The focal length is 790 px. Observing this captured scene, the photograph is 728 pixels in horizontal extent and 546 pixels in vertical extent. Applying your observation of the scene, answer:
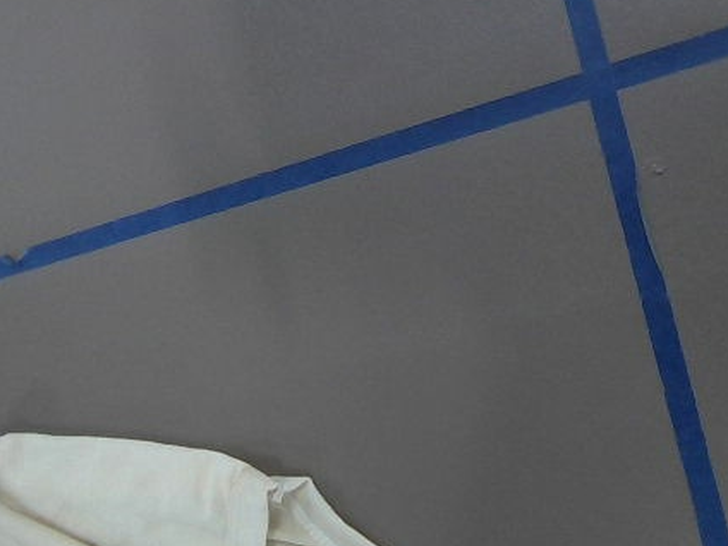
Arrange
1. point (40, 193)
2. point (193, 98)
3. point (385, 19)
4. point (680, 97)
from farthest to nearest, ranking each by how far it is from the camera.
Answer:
1. point (40, 193)
2. point (193, 98)
3. point (385, 19)
4. point (680, 97)

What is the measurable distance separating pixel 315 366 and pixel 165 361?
6.8cm

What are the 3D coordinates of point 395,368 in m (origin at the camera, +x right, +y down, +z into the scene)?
(0.013, 0.038, 0.312)

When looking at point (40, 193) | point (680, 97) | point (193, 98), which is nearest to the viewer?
point (680, 97)

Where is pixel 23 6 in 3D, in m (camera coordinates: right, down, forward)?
(-0.150, -0.118, 0.359)

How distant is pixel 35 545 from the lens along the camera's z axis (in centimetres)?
35.5

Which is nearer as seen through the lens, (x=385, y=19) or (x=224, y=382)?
(x=385, y=19)

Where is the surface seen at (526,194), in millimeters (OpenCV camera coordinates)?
(61, -29, 294)

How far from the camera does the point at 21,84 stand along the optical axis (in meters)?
0.360

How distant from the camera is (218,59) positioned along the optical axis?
13.03 inches

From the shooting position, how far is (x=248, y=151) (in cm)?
32.8

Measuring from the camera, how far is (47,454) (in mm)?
360

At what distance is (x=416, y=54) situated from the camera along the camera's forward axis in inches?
12.05

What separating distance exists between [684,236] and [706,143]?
3.4cm

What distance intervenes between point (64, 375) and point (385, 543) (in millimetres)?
159

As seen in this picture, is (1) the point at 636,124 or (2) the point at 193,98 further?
(2) the point at 193,98

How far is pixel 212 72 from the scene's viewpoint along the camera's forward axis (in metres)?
0.332

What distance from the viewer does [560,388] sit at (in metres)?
0.293

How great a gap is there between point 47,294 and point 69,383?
0.133 ft

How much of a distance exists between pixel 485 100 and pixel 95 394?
20.9 centimetres

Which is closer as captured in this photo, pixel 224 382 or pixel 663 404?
pixel 663 404

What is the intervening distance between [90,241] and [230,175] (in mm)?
72

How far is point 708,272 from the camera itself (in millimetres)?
275
